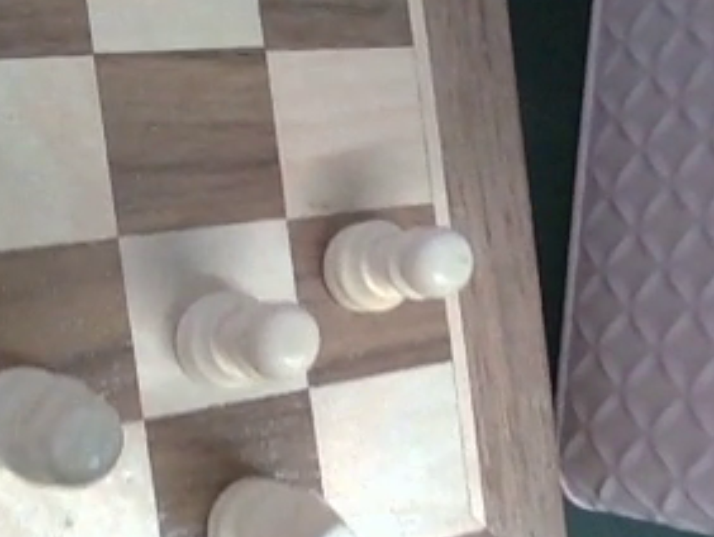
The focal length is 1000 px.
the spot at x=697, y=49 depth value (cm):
21.4
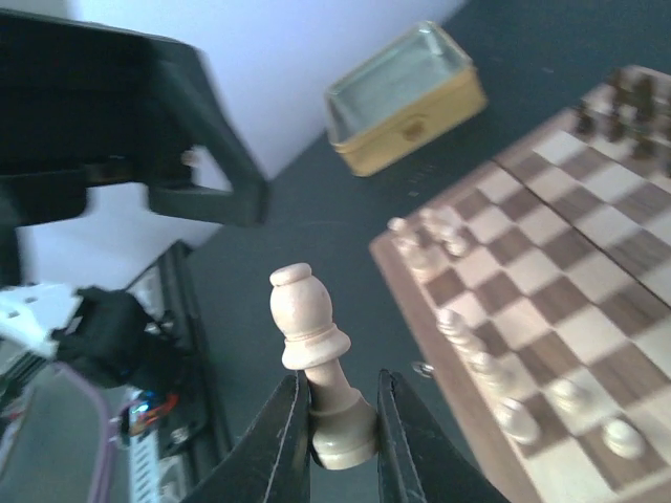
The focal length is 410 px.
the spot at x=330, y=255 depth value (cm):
48.2
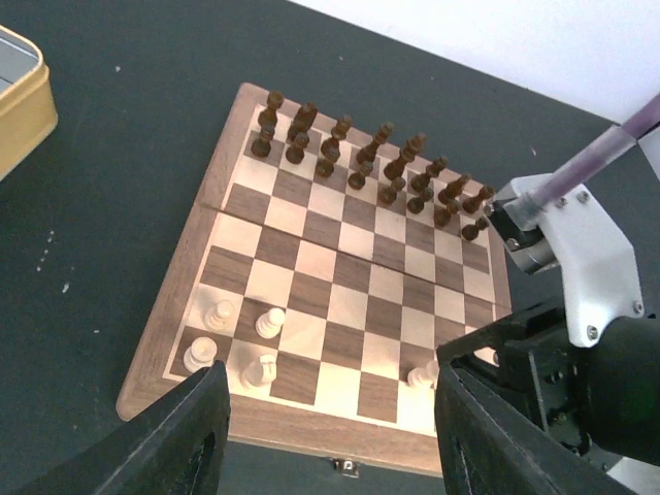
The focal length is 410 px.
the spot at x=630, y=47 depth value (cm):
62.8
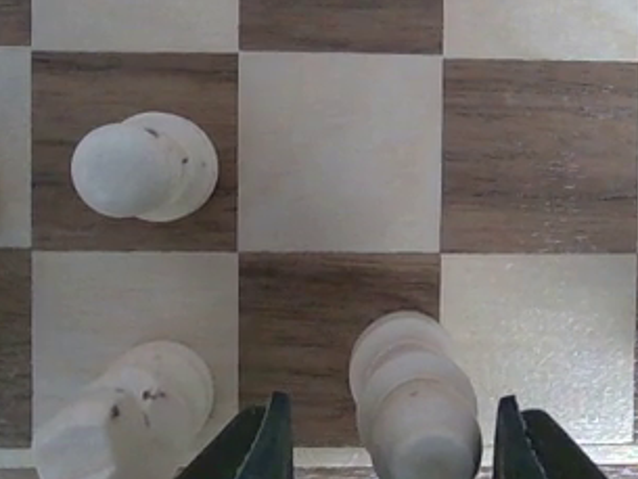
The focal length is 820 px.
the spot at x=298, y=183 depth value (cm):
12.4
